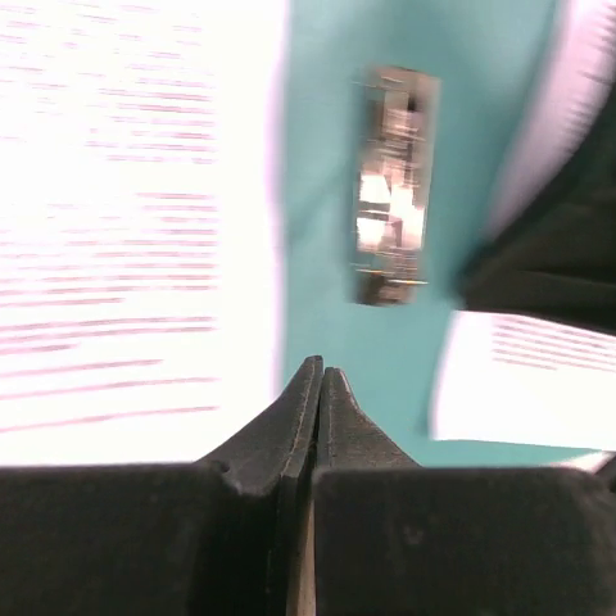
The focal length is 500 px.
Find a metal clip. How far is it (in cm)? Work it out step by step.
Pixel: (401, 95)
Opposite edges: (385, 303), (401, 69)
Apparent span = sqrt((401 - 385)^2 + (303 - 69)^2) = 235 px
Physical span ≈ 9.8 cm
Distance from the camera = focal length * physical span / apparent span = 500 * 9.8 / 235 = 20.9 cm
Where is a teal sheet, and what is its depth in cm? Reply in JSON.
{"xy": [483, 48], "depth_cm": 21.1}
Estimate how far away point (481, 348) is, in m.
0.254
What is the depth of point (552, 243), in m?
0.188
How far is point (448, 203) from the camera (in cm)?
22.5
